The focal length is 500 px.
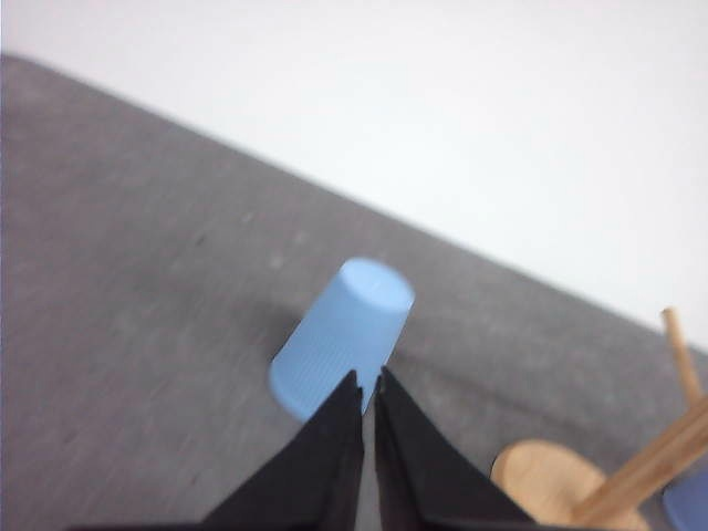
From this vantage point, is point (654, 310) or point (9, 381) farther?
point (654, 310)

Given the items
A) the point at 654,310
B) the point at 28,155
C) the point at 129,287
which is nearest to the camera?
the point at 129,287

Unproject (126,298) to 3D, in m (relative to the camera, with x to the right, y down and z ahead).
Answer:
(-0.187, 0.026, 0.392)

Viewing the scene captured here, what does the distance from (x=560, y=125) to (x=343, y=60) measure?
1.045 feet

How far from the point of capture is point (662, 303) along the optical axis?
876 mm

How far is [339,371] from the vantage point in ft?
1.166

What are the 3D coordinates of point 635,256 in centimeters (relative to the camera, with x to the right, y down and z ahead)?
(43.7, -1.4, 82.7)

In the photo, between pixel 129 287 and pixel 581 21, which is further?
pixel 581 21

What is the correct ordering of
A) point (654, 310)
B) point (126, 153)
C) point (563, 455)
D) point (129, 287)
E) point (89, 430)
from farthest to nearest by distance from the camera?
point (654, 310), point (126, 153), point (563, 455), point (129, 287), point (89, 430)

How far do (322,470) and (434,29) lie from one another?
0.674 metres

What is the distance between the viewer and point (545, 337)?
678mm

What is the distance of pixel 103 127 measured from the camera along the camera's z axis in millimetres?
601

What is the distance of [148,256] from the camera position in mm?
445

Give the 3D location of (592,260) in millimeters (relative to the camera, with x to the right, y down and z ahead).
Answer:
(369, -7, 832)

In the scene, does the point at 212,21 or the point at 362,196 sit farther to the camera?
the point at 362,196

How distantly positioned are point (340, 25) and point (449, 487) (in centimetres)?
67.4

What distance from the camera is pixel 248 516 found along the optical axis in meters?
0.070

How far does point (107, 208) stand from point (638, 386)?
678 millimetres

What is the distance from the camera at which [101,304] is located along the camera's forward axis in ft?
1.230

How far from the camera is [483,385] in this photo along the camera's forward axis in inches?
20.34

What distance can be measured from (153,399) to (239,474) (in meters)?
0.075

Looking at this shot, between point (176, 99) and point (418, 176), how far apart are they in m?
0.360

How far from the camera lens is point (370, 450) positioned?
115 mm
